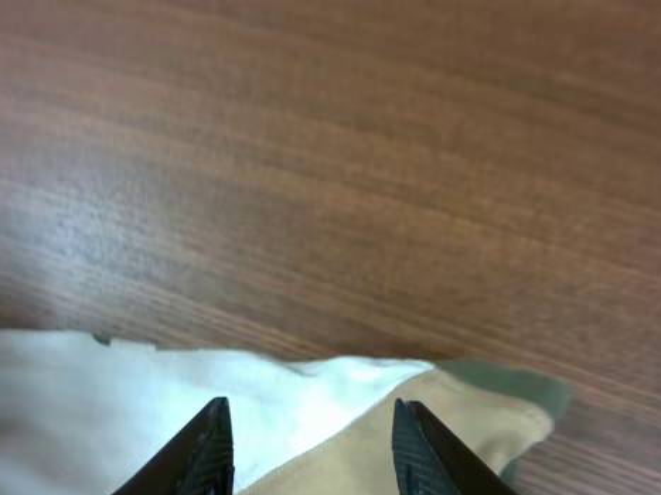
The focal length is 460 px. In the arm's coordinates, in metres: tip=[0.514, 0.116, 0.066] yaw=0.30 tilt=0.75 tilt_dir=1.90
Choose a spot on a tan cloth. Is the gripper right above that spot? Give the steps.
Tan cloth: pixel (338, 475)
Going straight down, the gripper lands at: (330, 413)
Gap right in the image: about 0.003 m
Gap up in the image: about -0.021 m
Image right, in the arm's axes = (cos(yaw), sin(yaw)) = (cos(0.30), sin(0.30)) = (0.955, 0.296)
Image up, in the arm's axes = (-sin(yaw), cos(yaw)) = (-0.296, 0.955)
Move = gap right * image right + gap up * image up = 0.003 * (0.955, 0.296) + (-0.021) * (-0.296, 0.955) = (0.009, -0.019) m
Target = tip + move = (0.514, 0.116) + (0.009, -0.019) = (0.523, 0.097) m
Length of the move = sqrt(0.009^2 + (-0.019)^2) = 0.021 m
Lined up (within 0.02 m)? 0.021 >= 0.02, so no
